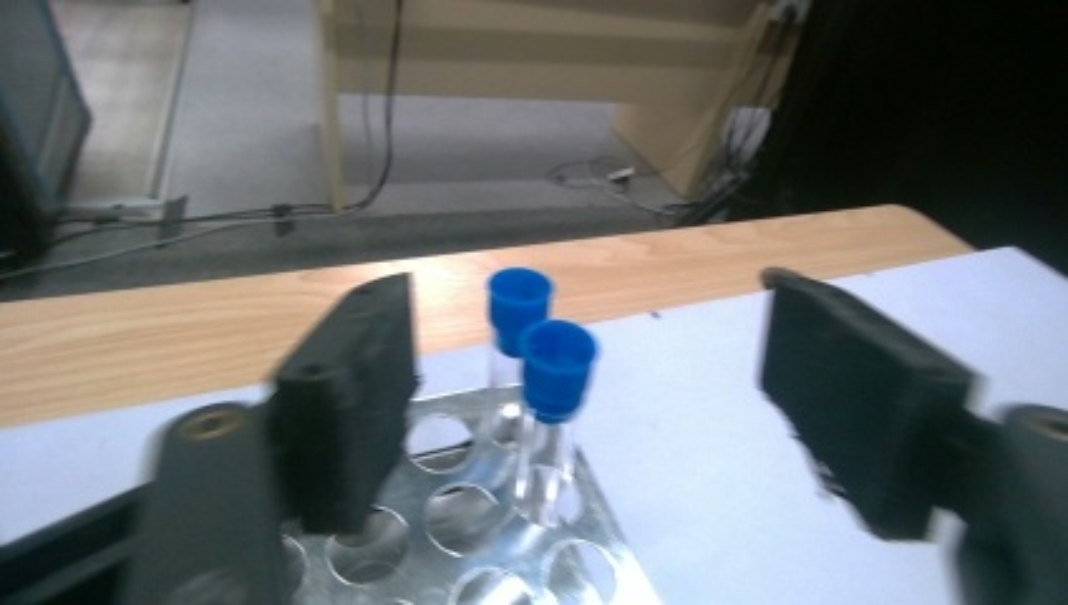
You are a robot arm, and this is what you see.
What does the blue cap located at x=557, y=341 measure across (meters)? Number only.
0.013
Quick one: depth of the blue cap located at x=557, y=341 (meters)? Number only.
0.120
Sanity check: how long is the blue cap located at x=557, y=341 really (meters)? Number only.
0.023
